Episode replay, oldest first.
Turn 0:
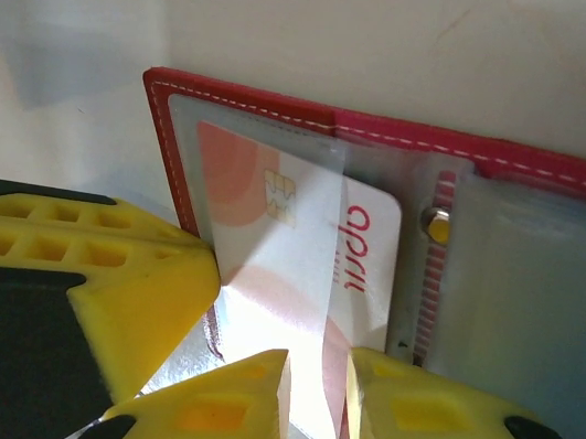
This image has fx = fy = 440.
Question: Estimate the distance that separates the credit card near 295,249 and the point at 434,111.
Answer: approximately 4.2 cm

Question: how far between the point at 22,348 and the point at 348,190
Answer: approximately 7.6 cm

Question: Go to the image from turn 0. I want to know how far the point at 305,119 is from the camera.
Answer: approximately 8.2 cm

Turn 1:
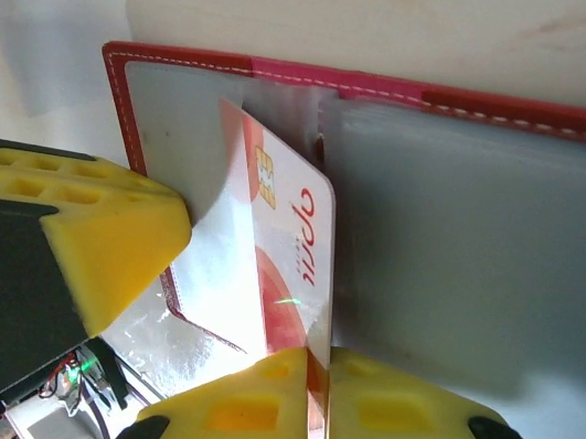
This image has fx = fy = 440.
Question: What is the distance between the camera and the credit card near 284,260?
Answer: approximately 9.5 cm

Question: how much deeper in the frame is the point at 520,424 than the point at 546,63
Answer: approximately 2.3 cm

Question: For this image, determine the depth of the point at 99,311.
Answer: approximately 11.4 cm

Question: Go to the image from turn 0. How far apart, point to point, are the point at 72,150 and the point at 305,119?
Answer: approximately 13.6 cm

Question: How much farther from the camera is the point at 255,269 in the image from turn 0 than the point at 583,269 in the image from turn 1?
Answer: 4.8 cm

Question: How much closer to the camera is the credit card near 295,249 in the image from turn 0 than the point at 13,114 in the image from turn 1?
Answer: 14.0 cm

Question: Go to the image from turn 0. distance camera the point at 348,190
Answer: approximately 7.7 cm

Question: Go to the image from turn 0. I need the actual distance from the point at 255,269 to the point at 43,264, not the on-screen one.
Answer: approximately 4.7 cm

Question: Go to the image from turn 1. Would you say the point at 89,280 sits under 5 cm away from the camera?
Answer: no

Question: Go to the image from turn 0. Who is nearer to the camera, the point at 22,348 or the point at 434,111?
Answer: the point at 434,111

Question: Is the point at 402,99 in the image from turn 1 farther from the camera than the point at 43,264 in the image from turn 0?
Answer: no

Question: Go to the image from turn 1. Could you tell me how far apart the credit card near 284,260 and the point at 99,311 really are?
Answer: approximately 5.4 cm

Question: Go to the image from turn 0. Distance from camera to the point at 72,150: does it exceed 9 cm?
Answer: yes

